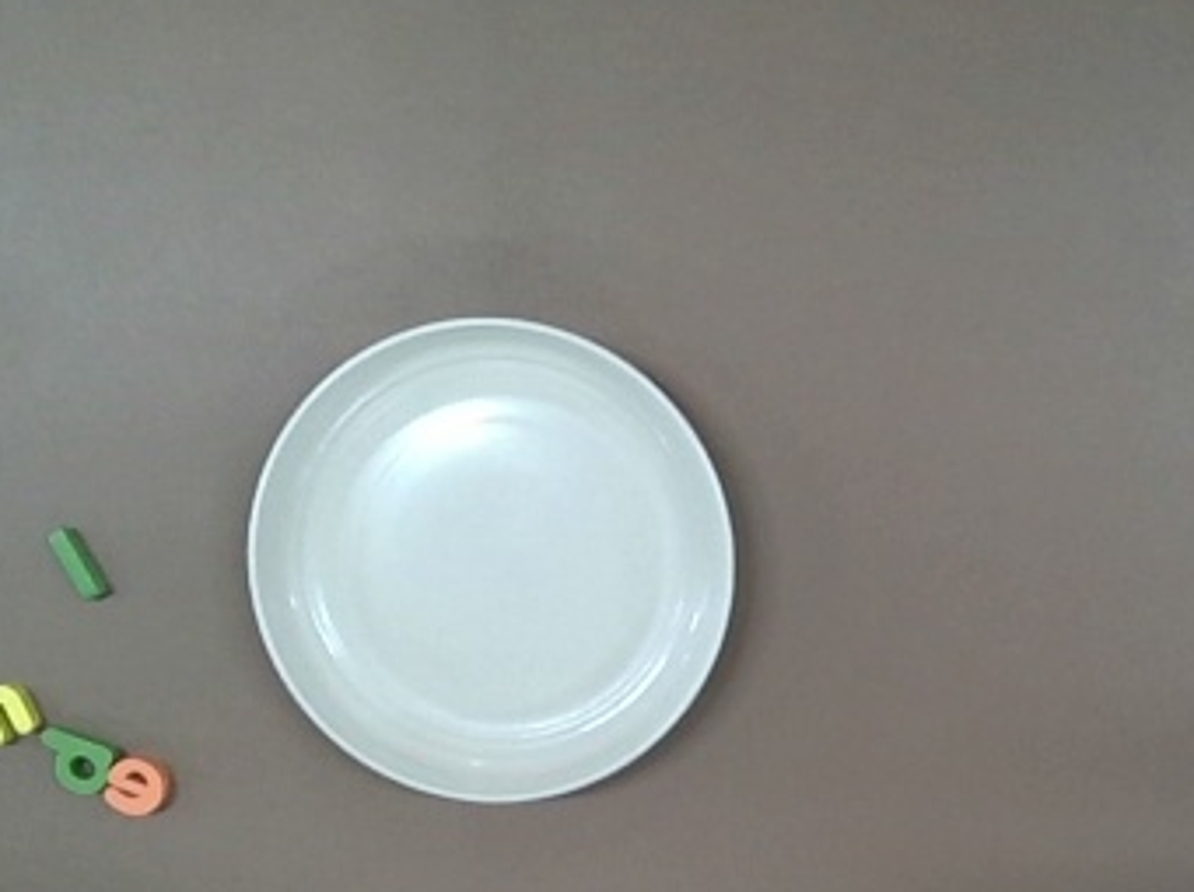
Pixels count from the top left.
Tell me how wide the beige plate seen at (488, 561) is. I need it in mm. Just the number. 200
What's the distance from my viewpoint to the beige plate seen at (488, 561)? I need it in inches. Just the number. 22.6
